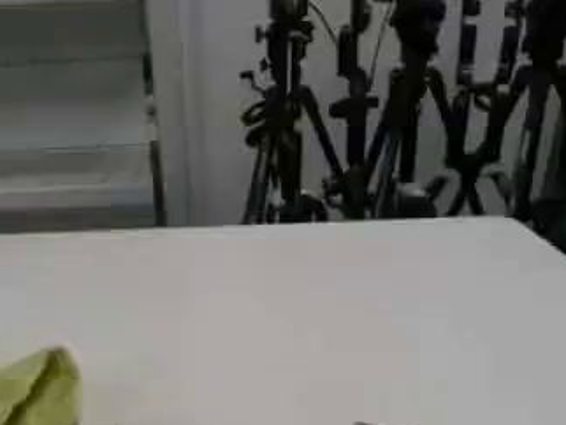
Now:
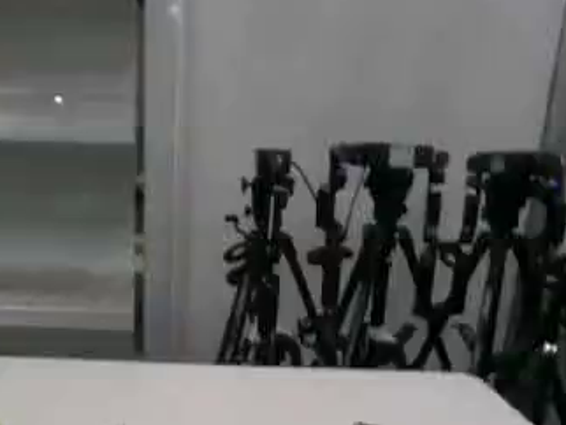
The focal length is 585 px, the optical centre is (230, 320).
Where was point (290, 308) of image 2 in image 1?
[314, 168]
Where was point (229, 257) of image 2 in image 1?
[247, 118]
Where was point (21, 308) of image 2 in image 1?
[39, 189]
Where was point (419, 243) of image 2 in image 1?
[451, 85]
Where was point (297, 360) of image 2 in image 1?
[324, 219]
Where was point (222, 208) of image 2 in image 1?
[237, 67]
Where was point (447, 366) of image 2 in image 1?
[482, 215]
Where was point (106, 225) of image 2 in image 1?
[116, 94]
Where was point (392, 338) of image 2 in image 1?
[423, 192]
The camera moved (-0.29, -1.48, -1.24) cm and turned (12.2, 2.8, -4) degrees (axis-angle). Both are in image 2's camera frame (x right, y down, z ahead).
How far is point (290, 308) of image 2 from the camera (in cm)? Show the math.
Match in image 1: (314, 168)
Lens distortion: small
Corrected for the turn = (314, 168) rotated by (-12.2, -2.8, 4) degrees = (289, 301)
Disparity in y = 301 - 308 = -7 px, too small to triangulate
Depth by eye: about 154.3 cm
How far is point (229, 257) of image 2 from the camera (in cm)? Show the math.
Match in image 1: (247, 118)
Lens distortion: small
Corrected for the turn = (247, 118) rotated by (-12.2, -2.8, 4) degrees = (227, 250)
Disparity in y = 250 - 257 = -7 px, too small to triangulate
Depth by eye: about 142.3 cm
